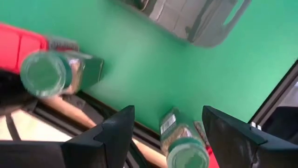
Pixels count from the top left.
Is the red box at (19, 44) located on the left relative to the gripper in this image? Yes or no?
Yes.
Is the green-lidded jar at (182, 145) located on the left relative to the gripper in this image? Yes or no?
No.
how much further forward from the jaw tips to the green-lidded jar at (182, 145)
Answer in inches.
About 0.9 inches.
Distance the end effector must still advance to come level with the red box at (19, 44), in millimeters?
About 71 millimeters.
